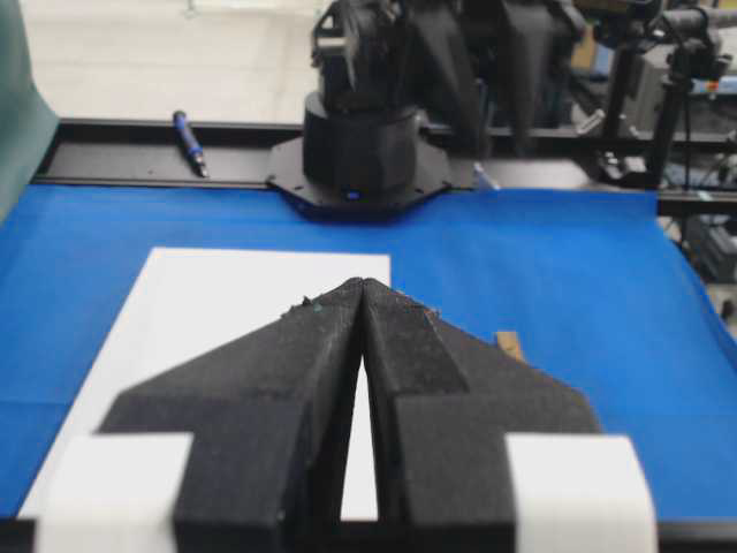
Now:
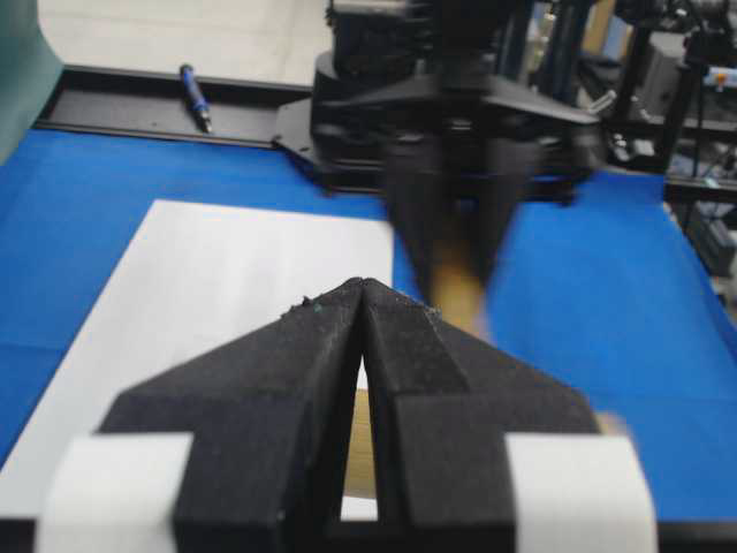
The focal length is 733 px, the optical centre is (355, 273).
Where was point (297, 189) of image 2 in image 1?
[294, 228]
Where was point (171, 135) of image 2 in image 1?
[167, 182]
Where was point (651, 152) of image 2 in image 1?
[642, 169]
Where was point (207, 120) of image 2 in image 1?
[202, 164]
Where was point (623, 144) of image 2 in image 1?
[614, 162]
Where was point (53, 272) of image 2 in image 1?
[56, 326]
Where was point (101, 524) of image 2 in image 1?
on the gripper
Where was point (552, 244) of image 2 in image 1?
[548, 267]
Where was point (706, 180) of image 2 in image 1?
[699, 193]
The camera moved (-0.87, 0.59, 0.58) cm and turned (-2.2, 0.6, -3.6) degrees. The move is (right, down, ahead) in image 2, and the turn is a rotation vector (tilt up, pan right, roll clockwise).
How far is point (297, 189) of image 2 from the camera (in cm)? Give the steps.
Match in image 1: (294, 228)
Lens distortion: small
Without the rotation = (294, 228) rotated by (2.2, -0.6, 3.6) degrees = (290, 196)
Parallax in x = 290 - 297 = -7 px, too small to triangulate
Estimated depth ~ 72.7 cm
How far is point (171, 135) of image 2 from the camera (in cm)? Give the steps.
Match in image 1: (167, 182)
Lens distortion: small
Without the rotation = (167, 182) rotated by (2.2, -0.6, 3.6) degrees = (165, 141)
Parallax in x = 165 - 171 = -6 px, too small to triangulate
Estimated depth ~ 80.0 cm
